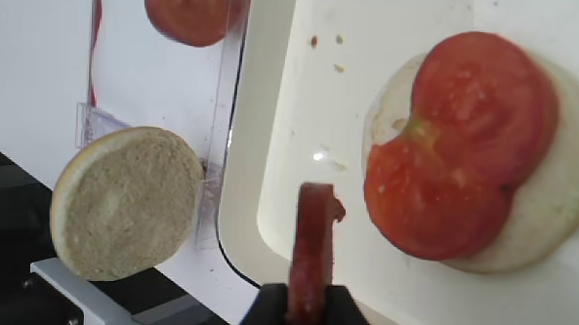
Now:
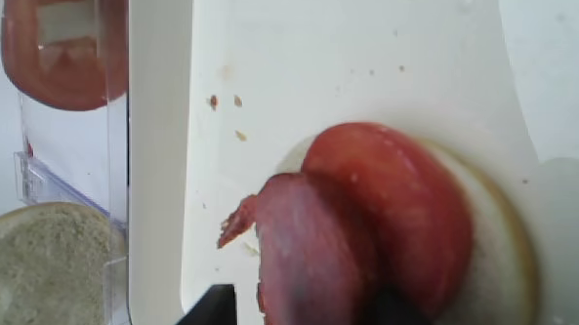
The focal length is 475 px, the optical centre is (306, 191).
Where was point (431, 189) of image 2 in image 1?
[532, 76]
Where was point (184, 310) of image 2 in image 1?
[260, 233]
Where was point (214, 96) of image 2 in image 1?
[315, 36]
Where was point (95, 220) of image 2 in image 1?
[186, 147]
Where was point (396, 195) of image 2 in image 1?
[504, 82]
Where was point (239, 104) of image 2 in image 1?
[340, 42]
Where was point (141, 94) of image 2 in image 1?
[256, 30]
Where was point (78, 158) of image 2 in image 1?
[153, 104]
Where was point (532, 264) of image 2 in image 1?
out of view
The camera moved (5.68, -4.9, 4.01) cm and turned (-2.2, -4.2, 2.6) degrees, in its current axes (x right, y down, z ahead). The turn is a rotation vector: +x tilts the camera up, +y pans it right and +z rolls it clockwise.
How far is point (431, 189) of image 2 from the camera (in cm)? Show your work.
Same point in image 1: (532, 76)
Lens distortion: small
Corrected for the turn = (532, 76) rotated by (2.2, 4.2, -2.6) degrees = (573, 40)
Disparity in y = 40 - 189 = -149 px
Pixels from centre = 40 - 191 = -151 px
Depth = (focal length * move down - pixels from centre * move ahead) / disparity = (475 * (-4.9) - (-151) * 4.01) / (-149) = (-2327.5 - (-605.51)) / (-149) = -1721.99 / (-149) = 11.6 cm
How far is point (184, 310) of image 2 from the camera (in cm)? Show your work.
Same point in image 1: (260, 233)
Lens distortion: small
Corrected for the turn = (260, 233) rotated by (2.2, 4.2, -2.6) degrees = (297, 216)
Disparity in x = 297 - 184 = 113 px
Pixels from centre = 297 - 306 = -9 px
Depth = (focal length * move right - pixels from centre * move ahead) / disparity = (475 * 5.68 - (-9) * 4.01) / 113 = (2698 - (-36.09)) / 113 = 2734.09 / 113 = 24.2 cm
